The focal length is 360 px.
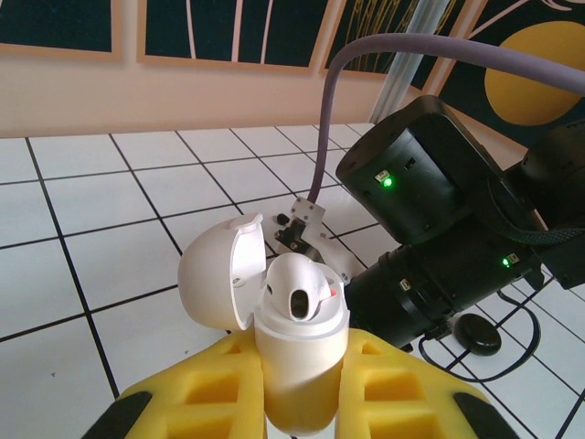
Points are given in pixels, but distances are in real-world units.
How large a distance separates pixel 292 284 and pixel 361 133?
78.0 cm

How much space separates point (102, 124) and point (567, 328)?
0.692 m

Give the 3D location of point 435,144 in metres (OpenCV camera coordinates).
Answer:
(0.075, -0.039, 0.186)

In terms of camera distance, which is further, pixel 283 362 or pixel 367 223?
pixel 367 223

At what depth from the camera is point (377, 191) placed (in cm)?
19.8

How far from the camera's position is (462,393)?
0.208ft

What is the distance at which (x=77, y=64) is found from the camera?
454mm

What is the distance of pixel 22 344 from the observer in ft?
0.884

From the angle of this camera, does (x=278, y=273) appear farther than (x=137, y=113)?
No

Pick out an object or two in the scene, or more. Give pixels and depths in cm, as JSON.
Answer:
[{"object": "black disc", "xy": [477, 336], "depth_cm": 38.6}, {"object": "white charging case", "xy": [292, 367], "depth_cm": 7.1}]

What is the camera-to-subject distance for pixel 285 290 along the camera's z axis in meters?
0.073

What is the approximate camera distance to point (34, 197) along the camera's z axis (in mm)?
387

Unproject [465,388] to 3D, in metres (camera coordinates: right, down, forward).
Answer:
(0.032, 0.031, 0.066)

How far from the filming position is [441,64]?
78.2cm

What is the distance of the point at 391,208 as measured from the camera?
0.659ft

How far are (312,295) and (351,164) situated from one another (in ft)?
0.491

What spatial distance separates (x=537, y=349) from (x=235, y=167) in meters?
0.457

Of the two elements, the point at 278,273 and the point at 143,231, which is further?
the point at 143,231
